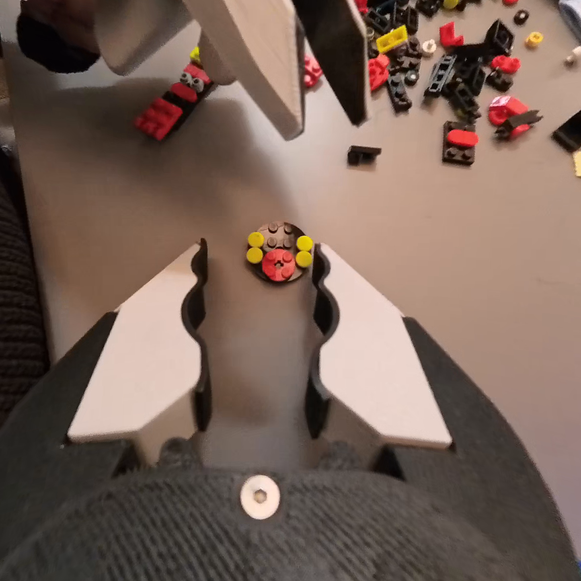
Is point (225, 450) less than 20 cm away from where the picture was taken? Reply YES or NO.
YES
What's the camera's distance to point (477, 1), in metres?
0.209 m
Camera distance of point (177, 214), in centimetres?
16.4 cm
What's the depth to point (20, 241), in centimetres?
13.5 cm
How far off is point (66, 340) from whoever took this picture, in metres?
0.147 m
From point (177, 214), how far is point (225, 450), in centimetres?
11.7 cm
